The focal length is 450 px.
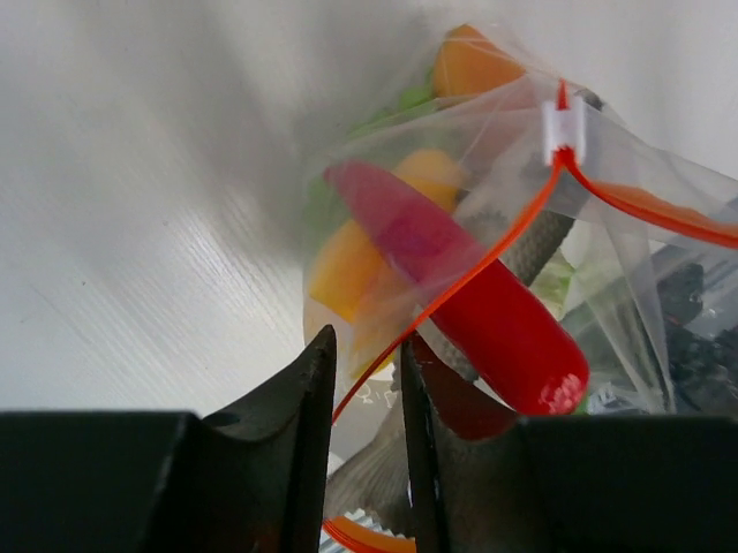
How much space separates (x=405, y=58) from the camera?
26.6 cm

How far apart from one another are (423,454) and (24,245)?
0.238 meters

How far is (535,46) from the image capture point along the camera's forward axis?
0.301 metres

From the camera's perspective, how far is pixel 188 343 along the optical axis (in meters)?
0.282

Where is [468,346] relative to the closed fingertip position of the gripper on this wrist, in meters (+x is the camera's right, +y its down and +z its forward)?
(0.036, 0.007, 0.005)

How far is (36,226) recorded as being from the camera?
0.740 feet

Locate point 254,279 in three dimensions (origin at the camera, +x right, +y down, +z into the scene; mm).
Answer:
(-72, 3, 282)

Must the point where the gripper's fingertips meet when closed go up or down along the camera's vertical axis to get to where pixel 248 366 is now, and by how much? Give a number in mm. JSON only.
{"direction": "down", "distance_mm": 45}

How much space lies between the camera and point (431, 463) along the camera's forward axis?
0.237ft

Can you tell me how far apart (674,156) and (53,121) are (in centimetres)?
46.1

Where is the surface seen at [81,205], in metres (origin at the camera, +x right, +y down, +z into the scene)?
(-0.147, -0.035, 0.230)

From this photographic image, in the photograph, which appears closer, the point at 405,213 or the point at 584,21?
the point at 405,213

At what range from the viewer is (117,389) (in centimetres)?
27.5

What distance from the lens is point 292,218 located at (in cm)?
27.6

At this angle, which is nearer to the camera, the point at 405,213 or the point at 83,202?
the point at 405,213

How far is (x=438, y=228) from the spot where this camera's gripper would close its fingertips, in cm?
4.4

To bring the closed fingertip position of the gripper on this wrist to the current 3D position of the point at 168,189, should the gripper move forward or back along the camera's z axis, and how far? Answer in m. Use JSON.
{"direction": "forward", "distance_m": 0.094}

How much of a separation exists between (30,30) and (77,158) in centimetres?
5.5

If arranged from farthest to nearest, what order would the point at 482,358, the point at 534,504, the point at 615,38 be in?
the point at 615,38
the point at 482,358
the point at 534,504

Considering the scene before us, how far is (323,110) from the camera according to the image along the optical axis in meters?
0.259

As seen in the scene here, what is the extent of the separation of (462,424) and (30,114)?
0.240m

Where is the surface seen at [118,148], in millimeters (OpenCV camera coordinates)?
(-126, -63, 227)

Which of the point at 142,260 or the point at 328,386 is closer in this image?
the point at 328,386

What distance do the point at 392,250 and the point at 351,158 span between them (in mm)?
108

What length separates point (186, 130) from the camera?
23.6 cm

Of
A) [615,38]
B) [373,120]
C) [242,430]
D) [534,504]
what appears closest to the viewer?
[534,504]

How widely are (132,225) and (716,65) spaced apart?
47.0 centimetres
